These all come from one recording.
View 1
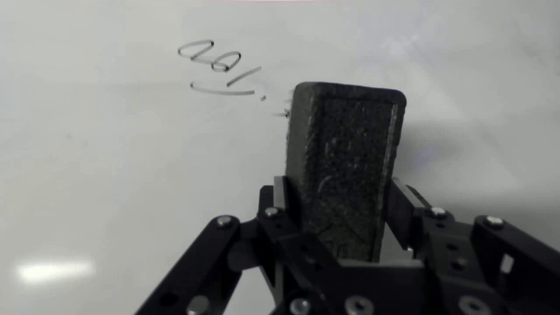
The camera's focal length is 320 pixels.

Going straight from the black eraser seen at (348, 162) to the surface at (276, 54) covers 0.134 m.
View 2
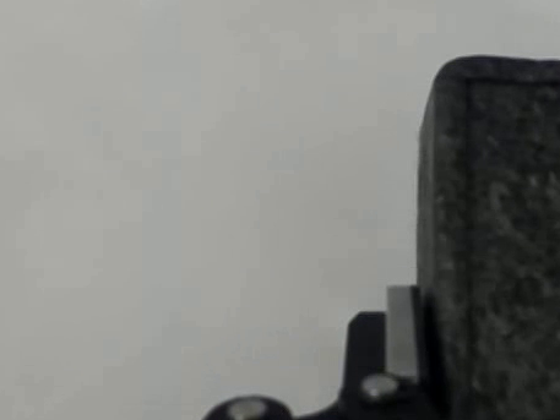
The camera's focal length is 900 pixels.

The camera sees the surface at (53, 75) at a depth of 0.188 m.
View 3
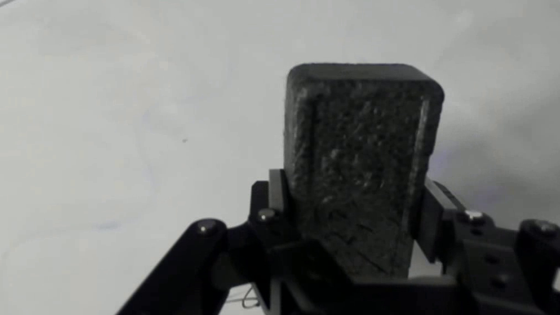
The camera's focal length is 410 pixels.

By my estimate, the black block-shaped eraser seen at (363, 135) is 0.140 m from the camera.
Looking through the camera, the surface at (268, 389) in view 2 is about 0.173 m away.
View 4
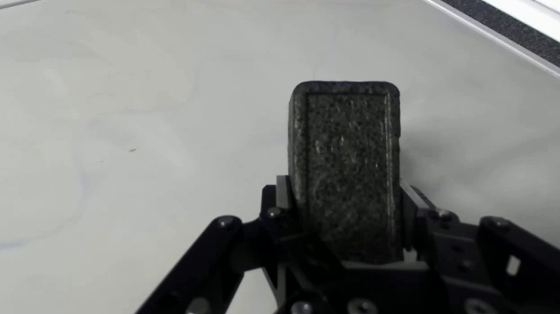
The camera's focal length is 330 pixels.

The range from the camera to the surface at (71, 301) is 0.160 m.
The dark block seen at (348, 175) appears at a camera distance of 0.143 m.
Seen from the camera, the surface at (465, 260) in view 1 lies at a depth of 0.093 m.
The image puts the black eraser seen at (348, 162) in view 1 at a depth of 0.145 m.
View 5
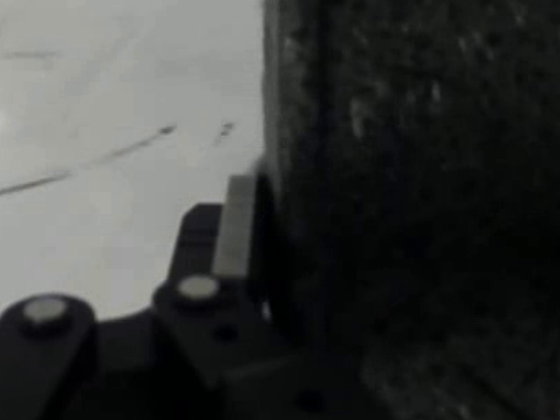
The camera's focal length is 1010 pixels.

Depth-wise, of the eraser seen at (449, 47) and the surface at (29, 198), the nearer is the eraser seen at (449, 47).
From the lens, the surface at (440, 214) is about 0.144 m away.
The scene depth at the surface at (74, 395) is 0.107 m.
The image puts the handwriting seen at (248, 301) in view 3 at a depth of 0.261 m.
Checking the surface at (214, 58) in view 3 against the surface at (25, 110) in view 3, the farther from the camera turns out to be the surface at (214, 58) in view 3.
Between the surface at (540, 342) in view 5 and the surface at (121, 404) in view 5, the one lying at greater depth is the surface at (540, 342) in view 5.
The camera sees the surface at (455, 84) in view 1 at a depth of 0.297 m.
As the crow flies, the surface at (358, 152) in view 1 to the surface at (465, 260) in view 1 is 0.064 m.
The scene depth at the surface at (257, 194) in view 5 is 0.152 m.
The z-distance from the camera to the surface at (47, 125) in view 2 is 0.183 m.
